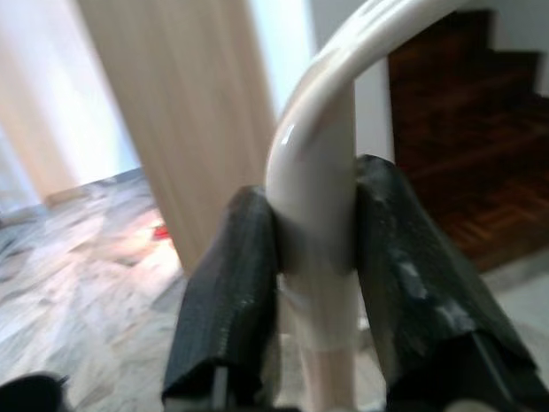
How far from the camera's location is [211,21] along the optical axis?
96.2 centimetres

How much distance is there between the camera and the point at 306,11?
2.156ft

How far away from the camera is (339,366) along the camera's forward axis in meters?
0.113

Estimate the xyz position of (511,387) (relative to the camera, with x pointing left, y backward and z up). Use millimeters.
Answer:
(-46, -70, -35)

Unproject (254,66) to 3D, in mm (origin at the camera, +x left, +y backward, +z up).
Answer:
(59, -1023, 402)

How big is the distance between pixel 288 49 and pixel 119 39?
47.0cm

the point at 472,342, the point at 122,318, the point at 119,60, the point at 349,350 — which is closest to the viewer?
the point at 472,342

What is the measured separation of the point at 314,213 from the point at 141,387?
1184mm

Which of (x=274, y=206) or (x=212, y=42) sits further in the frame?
(x=212, y=42)

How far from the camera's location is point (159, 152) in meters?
1.069

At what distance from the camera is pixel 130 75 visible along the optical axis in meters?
0.976

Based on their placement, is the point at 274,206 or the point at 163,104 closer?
the point at 274,206

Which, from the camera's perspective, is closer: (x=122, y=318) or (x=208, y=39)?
(x=208, y=39)

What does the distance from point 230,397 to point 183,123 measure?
3.405ft

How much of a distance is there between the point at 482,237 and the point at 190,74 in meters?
0.910

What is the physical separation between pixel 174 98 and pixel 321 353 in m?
1.023

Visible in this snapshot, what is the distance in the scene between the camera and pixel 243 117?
3.539 feet

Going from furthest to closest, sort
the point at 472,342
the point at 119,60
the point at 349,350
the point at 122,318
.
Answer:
1. the point at 122,318
2. the point at 119,60
3. the point at 349,350
4. the point at 472,342

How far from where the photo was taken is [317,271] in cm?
8.7

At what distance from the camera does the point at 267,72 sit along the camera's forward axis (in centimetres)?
100.3

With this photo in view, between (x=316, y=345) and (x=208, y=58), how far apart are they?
101.8 centimetres

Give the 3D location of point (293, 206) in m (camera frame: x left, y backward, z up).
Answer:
(-0.004, -0.077, 0.000)

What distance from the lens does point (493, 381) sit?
0.232 ft
